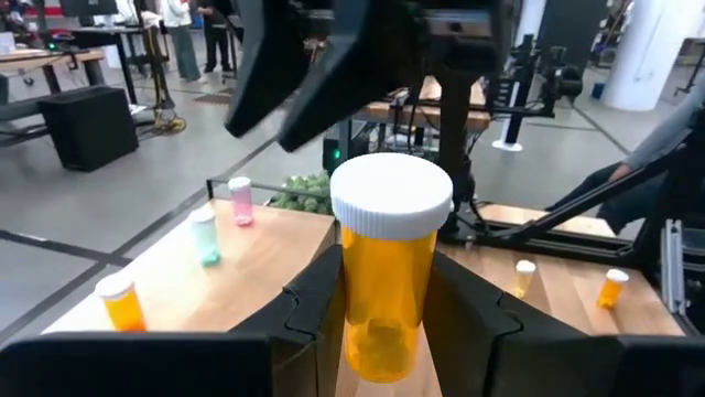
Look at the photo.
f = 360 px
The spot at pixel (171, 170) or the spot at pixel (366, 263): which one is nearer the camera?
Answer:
the spot at pixel (366, 263)
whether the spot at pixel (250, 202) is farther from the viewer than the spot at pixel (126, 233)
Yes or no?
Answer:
no
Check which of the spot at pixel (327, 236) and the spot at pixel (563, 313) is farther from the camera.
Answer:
the spot at pixel (563, 313)
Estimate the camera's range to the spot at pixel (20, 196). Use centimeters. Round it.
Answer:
243 cm
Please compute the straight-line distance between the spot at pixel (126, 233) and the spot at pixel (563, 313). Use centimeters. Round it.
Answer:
230 cm
